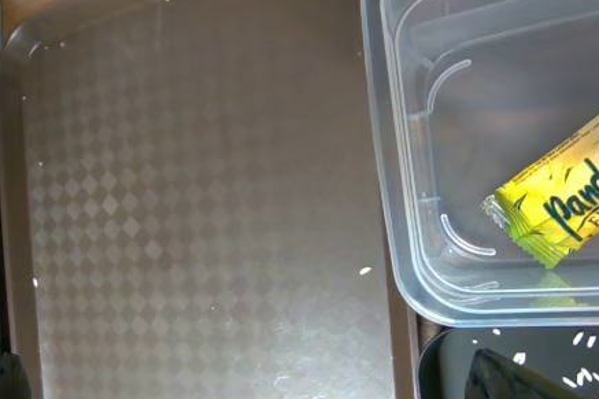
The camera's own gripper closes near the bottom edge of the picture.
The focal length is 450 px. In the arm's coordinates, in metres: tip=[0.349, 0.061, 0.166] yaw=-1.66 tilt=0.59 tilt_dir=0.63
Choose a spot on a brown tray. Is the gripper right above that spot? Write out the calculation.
Brown tray: pixel (192, 222)
Spot straight below the gripper: (362, 292)
Error right in the picture: about -0.110 m
Error up in the picture: about 0.039 m
Picture right, in the arm's axes = (cos(yaw), sin(yaw)) = (cos(-1.66), sin(-1.66)) = (-0.089, -0.996)
Picture up, in the arm's axes = (-sin(yaw), cos(yaw)) = (0.996, -0.089)
Move = error right * picture right + error up * picture up = -0.110 * (-0.089, -0.996) + 0.039 * (0.996, -0.089) = (0.049, 0.106) m
Target = tip + move = (0.349, 0.061) + (0.049, 0.106) = (0.398, 0.167) m
Distance to move = sqrt(0.049^2 + 0.106^2) = 0.117 m
Lined up (within 0.02 m)? 0.117 >= 0.02, so no
